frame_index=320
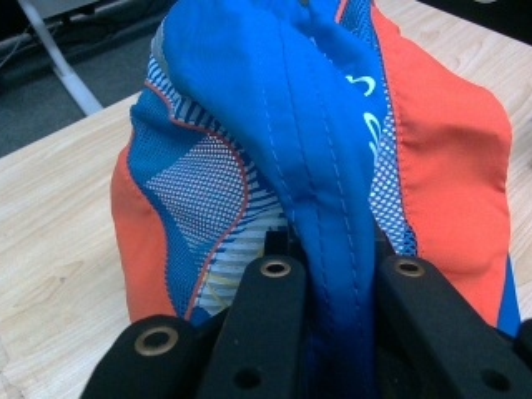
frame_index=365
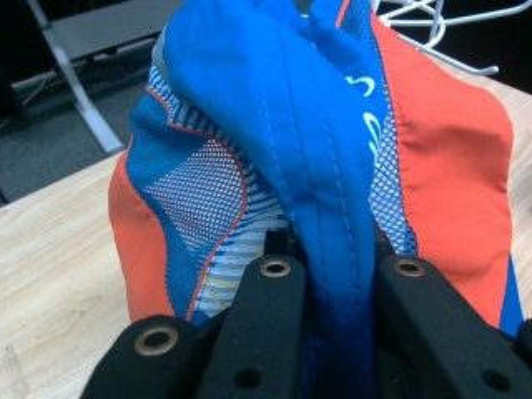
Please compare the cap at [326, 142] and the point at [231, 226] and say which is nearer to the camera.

the cap at [326, 142]

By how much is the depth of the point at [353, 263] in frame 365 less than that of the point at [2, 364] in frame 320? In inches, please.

8.3 inches

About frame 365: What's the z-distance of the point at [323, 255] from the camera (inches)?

3.2 inches

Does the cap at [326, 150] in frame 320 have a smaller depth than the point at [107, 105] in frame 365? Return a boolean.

true

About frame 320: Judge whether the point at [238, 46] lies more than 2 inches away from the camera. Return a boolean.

true

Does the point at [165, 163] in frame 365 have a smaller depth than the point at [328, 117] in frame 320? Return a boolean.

false

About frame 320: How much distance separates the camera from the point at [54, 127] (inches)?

55.4 inches

